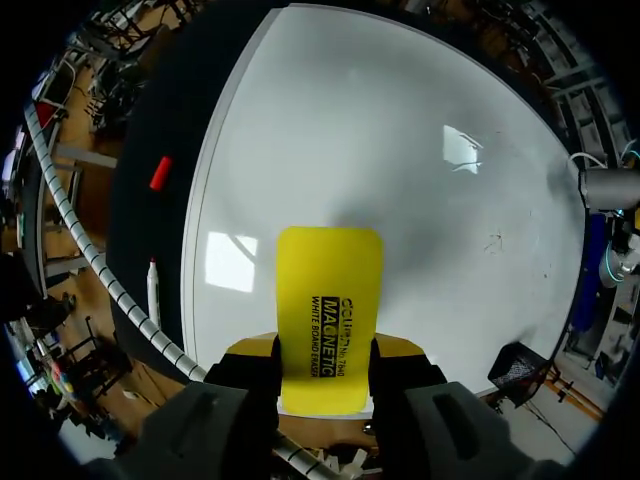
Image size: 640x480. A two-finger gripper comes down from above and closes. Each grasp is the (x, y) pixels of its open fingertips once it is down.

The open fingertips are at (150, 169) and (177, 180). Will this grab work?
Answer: Yes

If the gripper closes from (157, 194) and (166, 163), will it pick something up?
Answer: No

